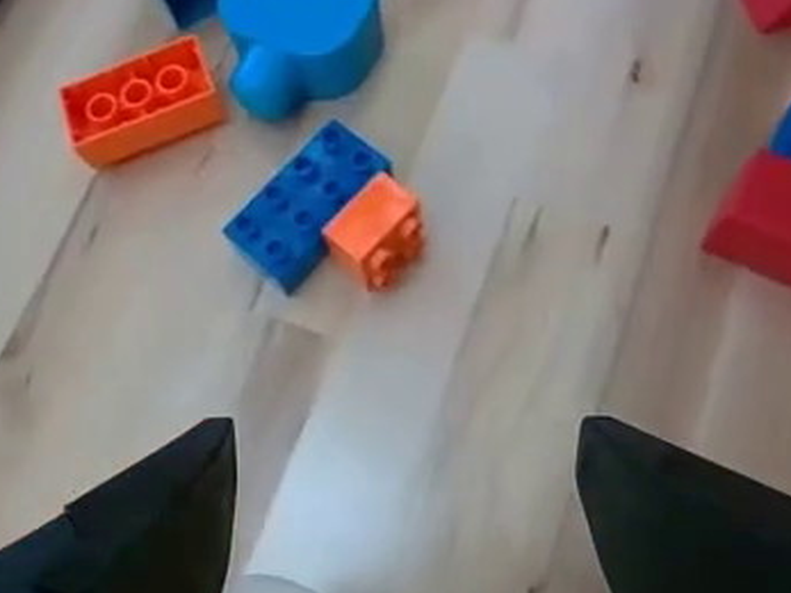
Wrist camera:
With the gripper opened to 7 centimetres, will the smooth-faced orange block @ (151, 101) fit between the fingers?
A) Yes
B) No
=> A)
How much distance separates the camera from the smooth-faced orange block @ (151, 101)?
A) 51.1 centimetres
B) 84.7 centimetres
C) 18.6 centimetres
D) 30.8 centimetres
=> D)
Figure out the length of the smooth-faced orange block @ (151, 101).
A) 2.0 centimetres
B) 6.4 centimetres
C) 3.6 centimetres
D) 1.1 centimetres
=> B)
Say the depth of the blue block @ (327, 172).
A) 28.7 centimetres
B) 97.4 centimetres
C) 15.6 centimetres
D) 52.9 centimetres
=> A)
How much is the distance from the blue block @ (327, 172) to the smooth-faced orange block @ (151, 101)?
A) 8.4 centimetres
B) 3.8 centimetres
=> A)
